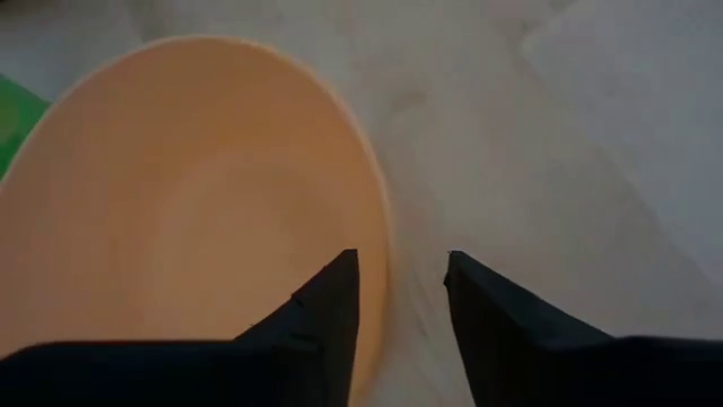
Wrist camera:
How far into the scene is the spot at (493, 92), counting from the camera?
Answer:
168 mm
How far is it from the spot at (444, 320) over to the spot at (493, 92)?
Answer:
105 mm
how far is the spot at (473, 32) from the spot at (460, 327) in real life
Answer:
145 mm
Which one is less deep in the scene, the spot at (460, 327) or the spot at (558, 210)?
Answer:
the spot at (460, 327)
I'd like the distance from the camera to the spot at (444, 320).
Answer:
158 mm
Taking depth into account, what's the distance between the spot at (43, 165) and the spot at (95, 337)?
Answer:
74 mm
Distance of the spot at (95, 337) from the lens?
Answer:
156 mm
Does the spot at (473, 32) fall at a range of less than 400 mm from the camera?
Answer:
yep
